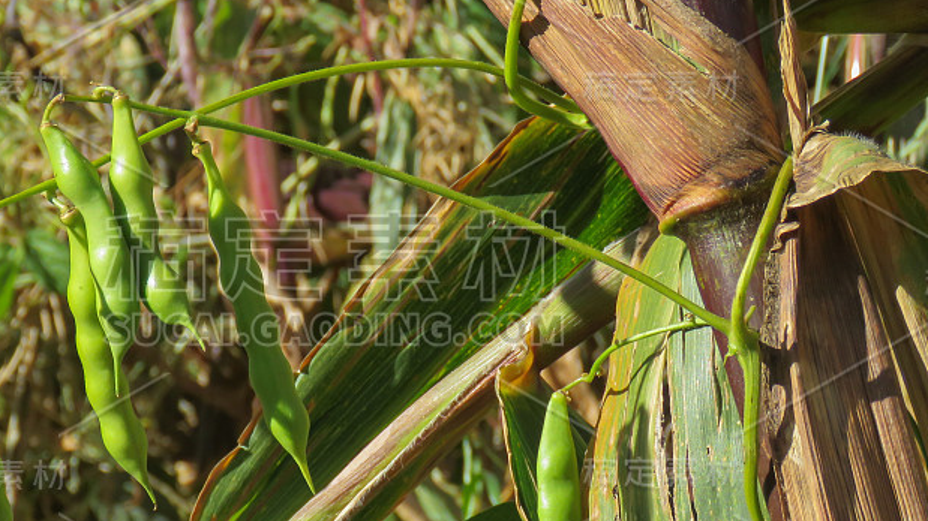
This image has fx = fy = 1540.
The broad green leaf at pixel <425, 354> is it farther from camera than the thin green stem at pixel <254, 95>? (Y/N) Y
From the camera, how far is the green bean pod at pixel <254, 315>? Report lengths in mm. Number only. 443
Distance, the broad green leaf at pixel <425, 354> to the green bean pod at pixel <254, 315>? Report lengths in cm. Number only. 14.1
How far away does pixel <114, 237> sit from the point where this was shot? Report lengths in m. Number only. 0.440
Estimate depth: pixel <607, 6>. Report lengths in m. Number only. 0.478
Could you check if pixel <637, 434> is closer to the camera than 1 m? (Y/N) Y
